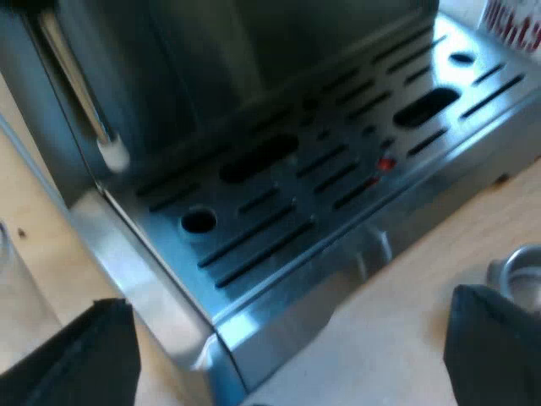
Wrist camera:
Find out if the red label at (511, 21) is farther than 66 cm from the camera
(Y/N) N
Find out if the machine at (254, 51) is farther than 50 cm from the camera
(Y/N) N
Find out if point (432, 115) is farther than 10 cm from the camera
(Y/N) Y
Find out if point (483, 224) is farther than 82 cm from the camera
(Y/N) N
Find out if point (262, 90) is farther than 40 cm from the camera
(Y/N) N
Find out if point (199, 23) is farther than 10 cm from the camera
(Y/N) Y
